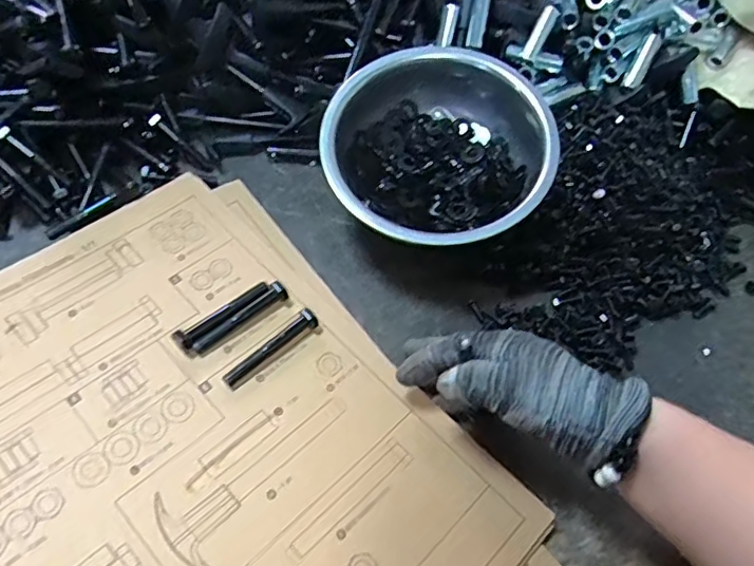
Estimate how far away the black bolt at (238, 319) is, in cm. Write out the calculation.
Edges: (191, 350), (285, 288)
True span ~ 7.8 cm
Span in the image = sqrt((285 - 191)**2 + (350 - 288)**2) = 113 px
Focal length ~ 590 px
Depth = focal length * true span / span in the image = 590 * 7.8 / 113 = 40.7 cm
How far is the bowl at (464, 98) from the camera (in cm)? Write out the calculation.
Edges: (319, 144), (560, 144)
True span ~ 19.3 cm
Span in the image = 560 - 319 = 241 px
Depth = focal length * true span / span in the image = 590 * 19.3 / 241 = 47.2 cm
